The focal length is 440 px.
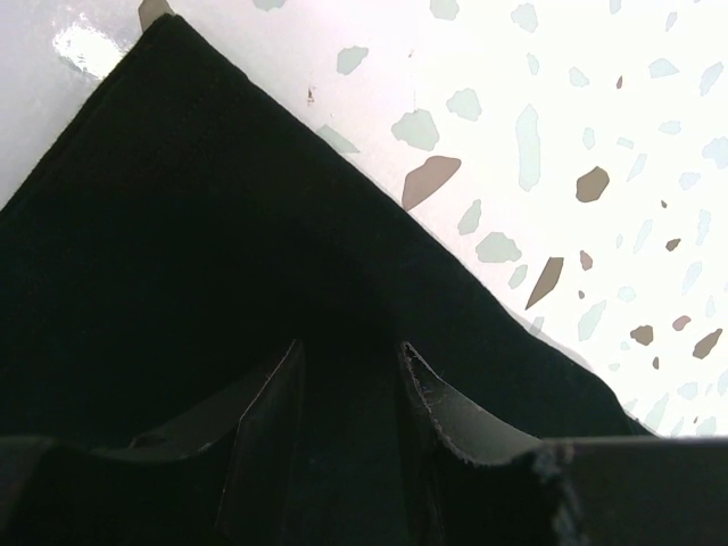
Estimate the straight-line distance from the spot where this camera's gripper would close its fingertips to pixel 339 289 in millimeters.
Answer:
20

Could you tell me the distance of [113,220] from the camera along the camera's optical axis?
4.54 inches

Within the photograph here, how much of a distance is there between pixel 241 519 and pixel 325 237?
0.284ft

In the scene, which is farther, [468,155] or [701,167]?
[701,167]

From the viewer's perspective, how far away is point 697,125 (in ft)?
0.67

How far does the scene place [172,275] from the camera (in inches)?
4.97

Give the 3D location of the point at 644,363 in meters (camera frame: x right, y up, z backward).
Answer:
(0.144, -0.046, -0.232)

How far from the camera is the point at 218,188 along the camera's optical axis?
0.12 m

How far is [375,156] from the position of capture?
0.484 feet

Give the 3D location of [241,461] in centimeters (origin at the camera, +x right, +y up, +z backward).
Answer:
(-2.2, -3.1, -7.4)

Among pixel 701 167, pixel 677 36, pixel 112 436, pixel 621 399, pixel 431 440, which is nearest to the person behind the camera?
pixel 431 440

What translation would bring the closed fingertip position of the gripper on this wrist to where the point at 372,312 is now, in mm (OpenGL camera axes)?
(9, 12, -8)

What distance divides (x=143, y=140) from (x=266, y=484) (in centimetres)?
8.8

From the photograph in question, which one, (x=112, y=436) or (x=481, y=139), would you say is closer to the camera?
(x=112, y=436)

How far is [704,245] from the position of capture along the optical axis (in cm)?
22.7

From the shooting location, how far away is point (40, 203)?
0.11 m

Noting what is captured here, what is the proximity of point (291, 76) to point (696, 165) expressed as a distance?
196 mm

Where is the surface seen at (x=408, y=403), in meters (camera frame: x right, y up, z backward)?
(0.008, -0.027, -0.096)

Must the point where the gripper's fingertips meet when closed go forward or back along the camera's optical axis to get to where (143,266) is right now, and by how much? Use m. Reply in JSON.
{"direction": "back", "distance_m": 0.026}

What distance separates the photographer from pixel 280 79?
130mm

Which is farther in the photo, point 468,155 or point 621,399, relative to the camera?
point 621,399

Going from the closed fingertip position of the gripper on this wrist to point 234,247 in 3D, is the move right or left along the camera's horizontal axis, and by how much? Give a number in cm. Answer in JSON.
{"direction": "left", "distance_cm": 3.2}

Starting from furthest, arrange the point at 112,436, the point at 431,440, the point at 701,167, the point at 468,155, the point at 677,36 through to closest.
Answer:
the point at 701,167 → the point at 677,36 → the point at 468,155 → the point at 112,436 → the point at 431,440

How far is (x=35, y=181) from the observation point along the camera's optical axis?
10.5 centimetres

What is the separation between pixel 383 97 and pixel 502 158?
0.05 m

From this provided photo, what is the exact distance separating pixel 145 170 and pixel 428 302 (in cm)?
10.1

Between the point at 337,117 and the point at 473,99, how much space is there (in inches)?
2.02
